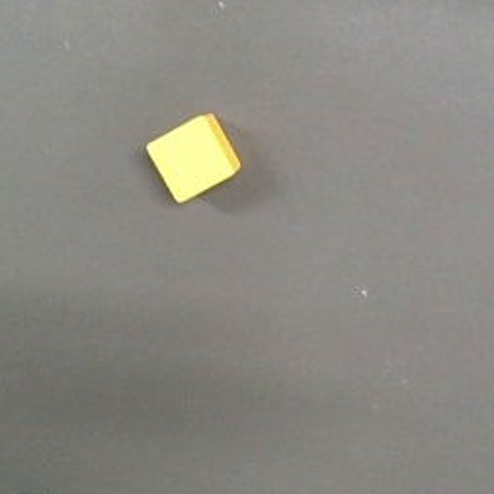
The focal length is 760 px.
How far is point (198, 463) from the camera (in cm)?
66.6
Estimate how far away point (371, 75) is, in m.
0.599
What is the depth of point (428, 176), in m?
0.614
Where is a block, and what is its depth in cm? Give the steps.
Location: (194, 155)
Opposite edges: (162, 174), (227, 139)
Apparent span = √((227 - 162)² + (174 - 139)²) = 74 px
Actual span ≈ 5.5 cm
Depth = focal length · actual span / apparent span = 760 · 5.5 / 74 = 56.5 cm
